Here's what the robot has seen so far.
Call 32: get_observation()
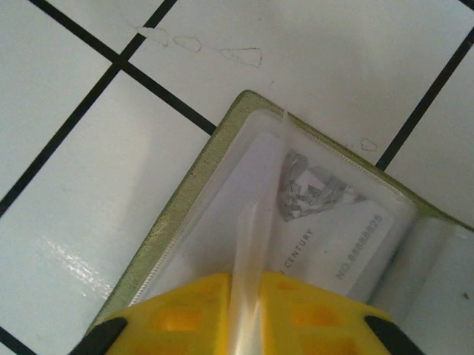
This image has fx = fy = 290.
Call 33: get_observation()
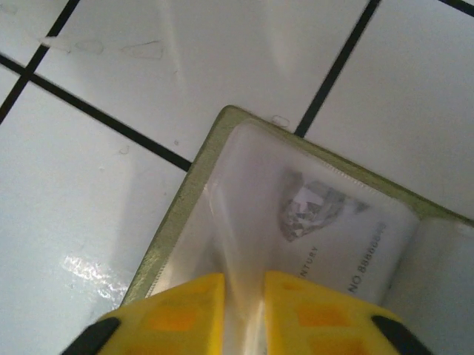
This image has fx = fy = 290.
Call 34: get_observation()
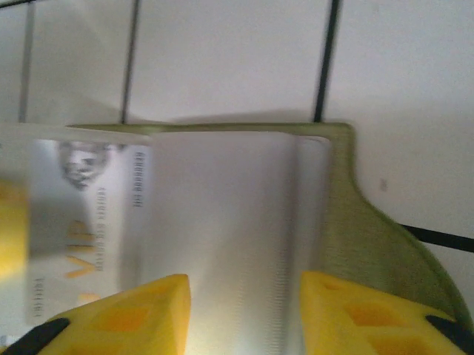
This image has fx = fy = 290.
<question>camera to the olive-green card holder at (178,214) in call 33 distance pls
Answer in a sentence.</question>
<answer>Measured from the camera, the olive-green card holder at (178,214) in call 33 is 10.2 cm away.</answer>
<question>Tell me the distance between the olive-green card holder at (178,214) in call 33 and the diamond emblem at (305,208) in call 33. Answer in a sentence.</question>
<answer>Measured point to point, the olive-green card holder at (178,214) in call 33 and the diamond emblem at (305,208) in call 33 are 4.3 cm apart.</answer>
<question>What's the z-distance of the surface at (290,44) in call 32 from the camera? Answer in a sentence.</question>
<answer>The surface at (290,44) in call 32 lies at roughly 10.9 cm from the camera.</answer>
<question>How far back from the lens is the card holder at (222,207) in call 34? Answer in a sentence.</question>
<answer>The image puts the card holder at (222,207) in call 34 at a depth of 11.4 cm.</answer>
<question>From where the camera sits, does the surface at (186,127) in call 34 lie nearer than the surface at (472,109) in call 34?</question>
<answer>No.</answer>
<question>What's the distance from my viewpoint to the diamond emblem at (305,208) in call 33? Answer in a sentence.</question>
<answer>Measured from the camera, the diamond emblem at (305,208) in call 33 is 9.5 cm away.</answer>
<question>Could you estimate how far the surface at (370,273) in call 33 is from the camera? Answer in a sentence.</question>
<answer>The surface at (370,273) in call 33 appears at a camera distance of 9.0 cm.</answer>
